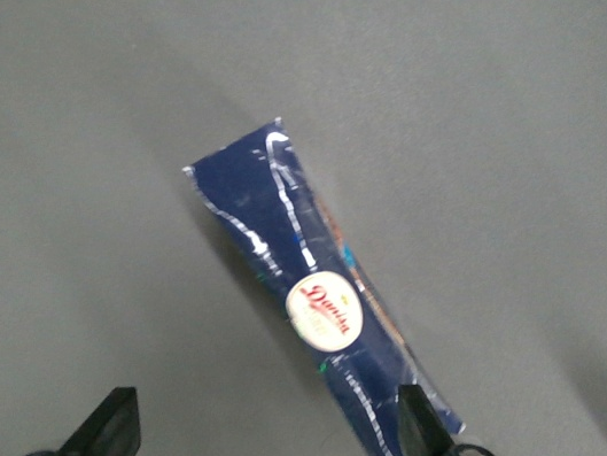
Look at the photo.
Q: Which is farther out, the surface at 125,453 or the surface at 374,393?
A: The surface at 374,393
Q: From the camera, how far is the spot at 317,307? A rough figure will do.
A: Approx. 17 cm
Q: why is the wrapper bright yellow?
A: it isn't yellow, the wrapper is dark blue.
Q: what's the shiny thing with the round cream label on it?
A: it looks like a packaged snack in a glossy plastic wrapper.
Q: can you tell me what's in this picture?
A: a long, shiny dark blue package with a round cream label and red lettering lies on a plain grey surface, with the dark tips of a gripper at the bottom edge.
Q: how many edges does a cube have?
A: a cube has 12 edges.
